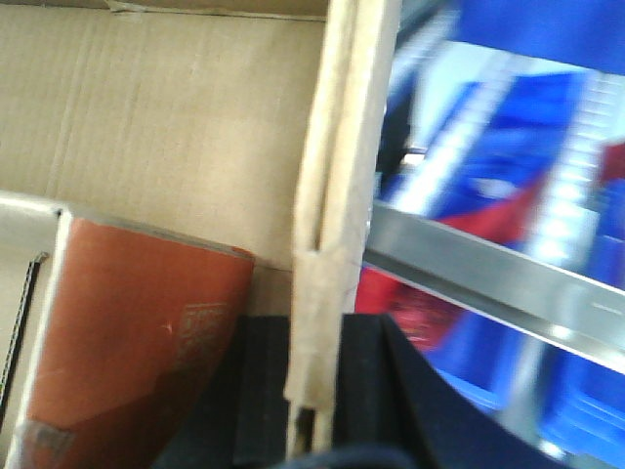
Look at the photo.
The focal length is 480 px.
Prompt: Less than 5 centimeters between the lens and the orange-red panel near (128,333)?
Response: no

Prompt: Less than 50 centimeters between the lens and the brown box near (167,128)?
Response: yes

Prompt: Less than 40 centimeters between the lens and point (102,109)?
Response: yes

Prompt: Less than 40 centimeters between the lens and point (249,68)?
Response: yes

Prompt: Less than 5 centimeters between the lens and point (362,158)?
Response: no

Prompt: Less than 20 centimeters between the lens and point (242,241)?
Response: no

